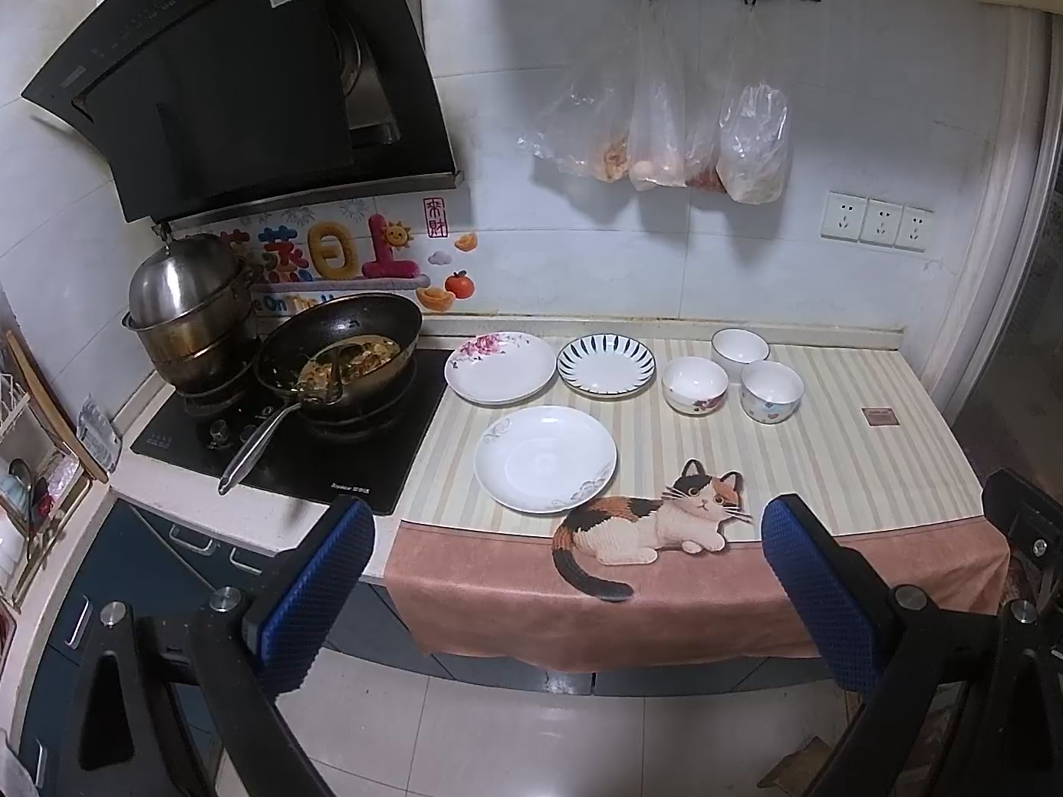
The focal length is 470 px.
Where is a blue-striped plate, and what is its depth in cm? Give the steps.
Location: (606, 364)
Edges: (557, 366), (656, 366)
Size in pixels = 656 - 557 = 99 px
True size ≈ 18.6 cm
Depth = focal length · true size / size in pixels = 470 · 18.6 / 99 = 88.3 cm
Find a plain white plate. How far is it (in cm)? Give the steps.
Location: (544, 458)
Edges: (479, 483), (611, 436)
Size in pixels = √((611 - 479)² + (483 - 436)²) = 140 px
True size ≈ 21.3 cm
Depth = focal length · true size / size in pixels = 470 · 21.3 / 140 = 71.5 cm
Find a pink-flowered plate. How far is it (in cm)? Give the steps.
Location: (500, 367)
Edges: (444, 373), (556, 365)
Size in pixels = √((556 - 444)² + (373 - 365)²) = 112 px
True size ≈ 21.1 cm
Depth = focal length · true size / size in pixels = 470 · 21.1 / 112 = 88.5 cm
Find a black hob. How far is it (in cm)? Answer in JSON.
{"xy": [295, 452], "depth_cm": 69.6}
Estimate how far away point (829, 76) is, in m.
0.600
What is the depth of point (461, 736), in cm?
90.0
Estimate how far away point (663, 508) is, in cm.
63.0
